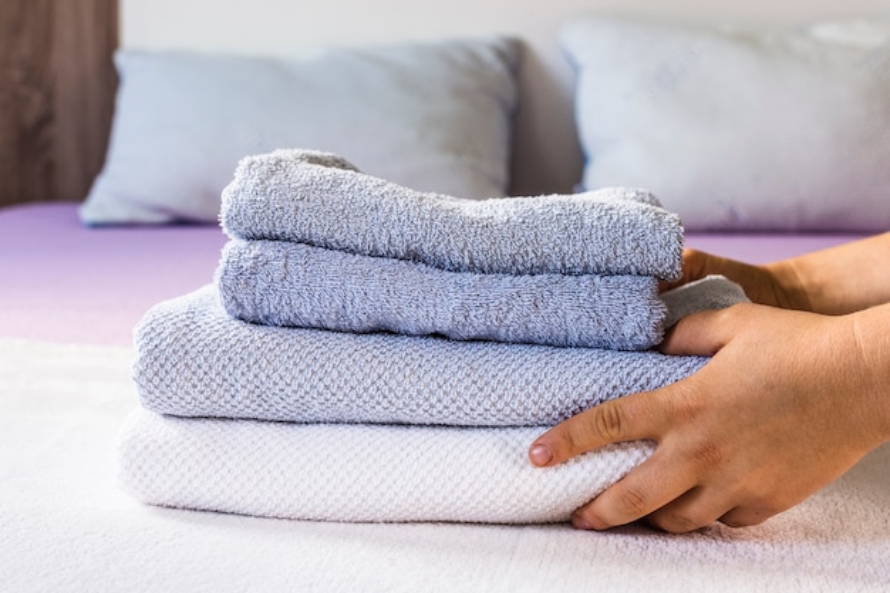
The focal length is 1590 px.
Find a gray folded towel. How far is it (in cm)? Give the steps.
Location: (373, 373)
Edge pixels: (138, 360), (697, 369)
Span in pixels = √((697 − 138)² + (369 − 360)²) = 559 px
Real span ≈ 35.3 cm
Depth = focal length × real span / span in pixels = 1590 × 35.3 / 559 = 100.4 cm
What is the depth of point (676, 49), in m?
2.074
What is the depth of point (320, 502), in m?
1.001
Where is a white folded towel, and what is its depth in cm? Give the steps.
Location: (357, 469)
Edge pixels: (118, 457), (639, 461)
Span in pixels = √((639 − 118)² + (461 − 457)²) = 521 px
Real span ≈ 32.8 cm
Depth = focal length × real span / span in pixels = 1590 × 32.8 / 521 = 100.1 cm
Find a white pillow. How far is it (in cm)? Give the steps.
Location: (310, 111)
Edge pixels: (110, 145), (515, 98)
Span in pixels = √((515 − 110)² + (145 − 98)²) = 408 px
Real span ≈ 53.5 cm
Depth = focal length × real span / span in pixels = 1590 × 53.5 / 408 = 208.5 cm
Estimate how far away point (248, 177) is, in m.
1.034
